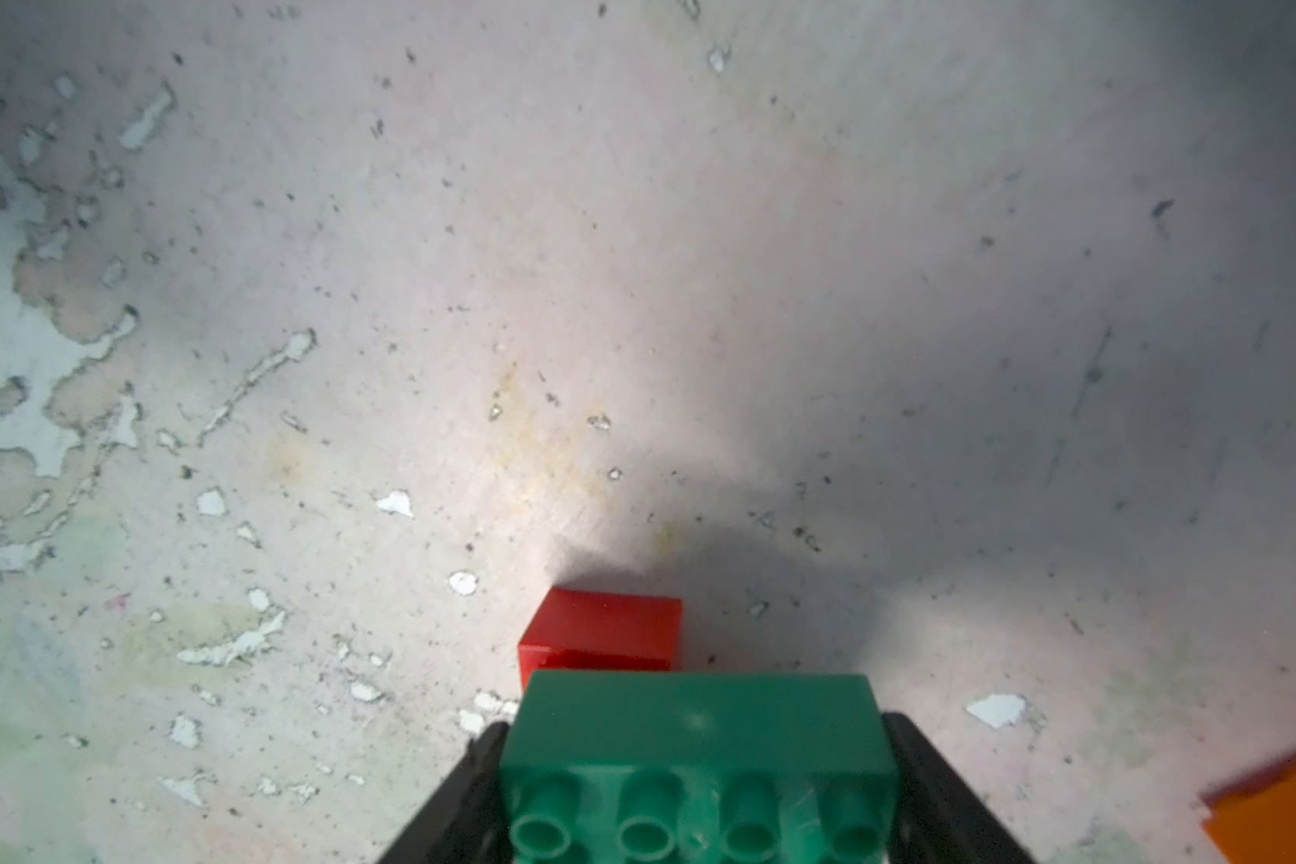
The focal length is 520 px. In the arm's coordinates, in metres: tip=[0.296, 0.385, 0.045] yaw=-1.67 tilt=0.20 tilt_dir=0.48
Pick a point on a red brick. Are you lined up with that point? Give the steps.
Red brick: at (600, 633)
Going straight down, the gripper lands at: (686, 736)
Gap right in the image ≈ -0.020 m
Gap up in the image ≈ 0.006 m
Image right, in the arm's axes = (cos(yaw), sin(yaw)) = (cos(-1.67), sin(-1.67)) = (-0.099, -0.995)
Image up, in the arm's axes = (-sin(yaw), cos(yaw)) = (0.995, -0.099)
Move = gap right · image right + gap up · image up = -0.020 · (-0.099, -0.995) + 0.006 · (0.995, -0.099) = (0.008, 0.019) m
Target = tip + move = (0.296, 0.385) + (0.008, 0.019) = (0.304, 0.404) m
Distance to move = √(0.008² + 0.019²) = 0.021 m
Lined up (within 0.02 m)? 0.021 ≥ 0.02, so no
